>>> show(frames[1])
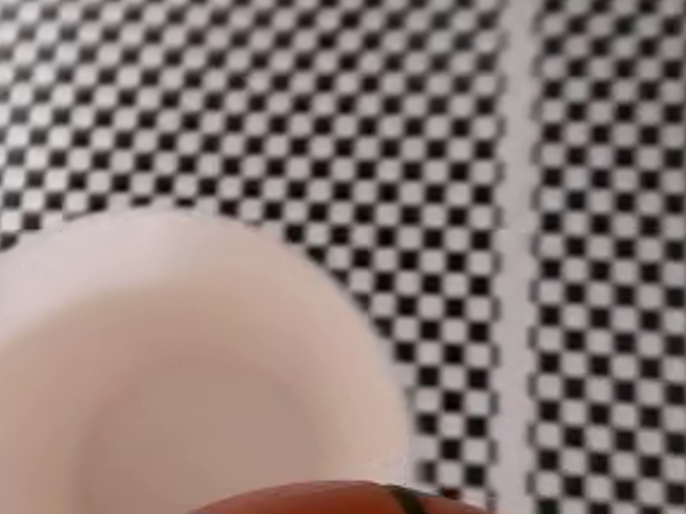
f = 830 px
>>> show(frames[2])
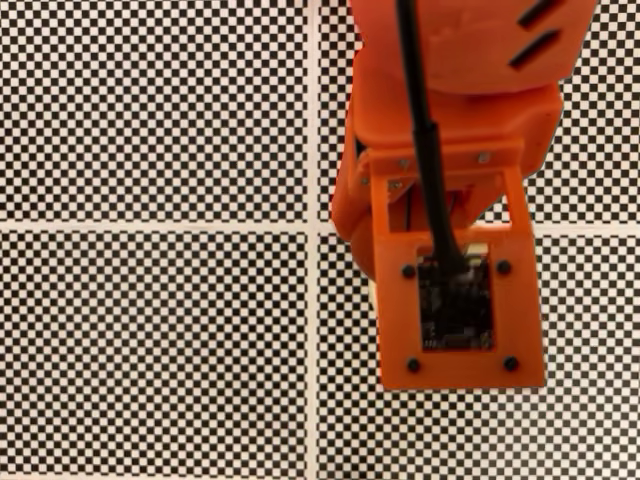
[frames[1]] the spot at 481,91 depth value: 27 cm
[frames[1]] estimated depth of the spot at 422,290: 25 cm
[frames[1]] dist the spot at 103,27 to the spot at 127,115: 3 cm
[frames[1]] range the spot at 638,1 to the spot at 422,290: 11 cm
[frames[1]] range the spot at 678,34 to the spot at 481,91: 6 cm
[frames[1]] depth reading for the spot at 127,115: 26 cm
